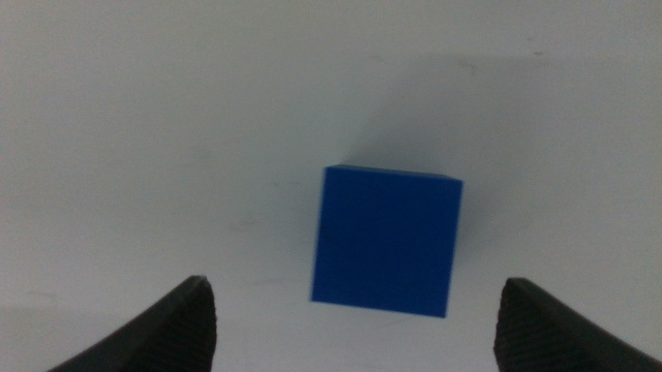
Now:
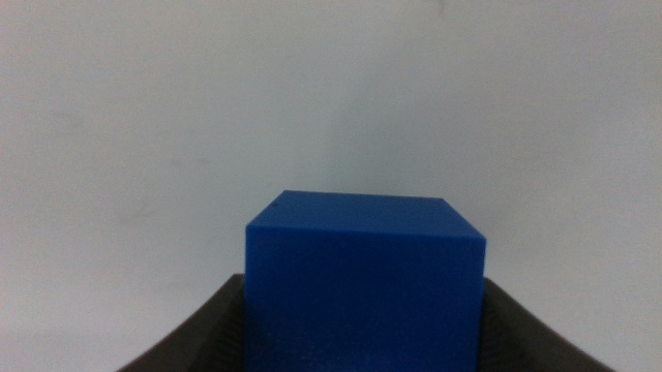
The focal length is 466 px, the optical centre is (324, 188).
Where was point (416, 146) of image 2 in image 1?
[461, 167]
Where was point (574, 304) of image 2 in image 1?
[595, 295]
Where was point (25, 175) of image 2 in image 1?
[164, 190]
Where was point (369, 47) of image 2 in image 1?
[424, 92]
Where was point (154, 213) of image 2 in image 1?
[258, 219]
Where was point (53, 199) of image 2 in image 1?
[183, 209]
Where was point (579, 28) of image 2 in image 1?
[589, 76]
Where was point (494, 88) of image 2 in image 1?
[523, 122]
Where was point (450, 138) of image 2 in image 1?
[488, 161]
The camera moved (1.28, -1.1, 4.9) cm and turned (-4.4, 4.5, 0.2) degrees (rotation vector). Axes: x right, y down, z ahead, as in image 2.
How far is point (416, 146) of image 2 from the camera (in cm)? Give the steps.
Match in image 1: (461, 167)
Lens distortion: small
Without the rotation = (461, 167) rotated by (4.4, -4.5, -0.2) degrees = (423, 131)
Shift in y = 131 - 146 = -15 px
Pixels from centre = 131 - 188 = -57 px
Depth = (focal length * move down - pixels from centre * move ahead) / shift = (466 * (-1.1) - (-57) * 4.9) / (-15) = (-512.6 - (-279.3)) / (-15) = -233.3 / (-15) = 15.6 cm
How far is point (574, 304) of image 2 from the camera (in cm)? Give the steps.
Match in image 1: (595, 295)
Lens distortion: small
Without the rotation = (595, 295) rotated by (4.4, -4.5, -0.2) degrees = (545, 254)
Shift in y = 254 - 304 = -50 px
Pixels from centre = 254 - 188 = 66 px
Depth = (focal length * move down - pixels from centre * move ahead) / shift = (466 * (-1.1) - 66 * 4.9) / (-50) = (-512.6 - 323.4) / (-50) = -836 / (-50) = 16.7 cm
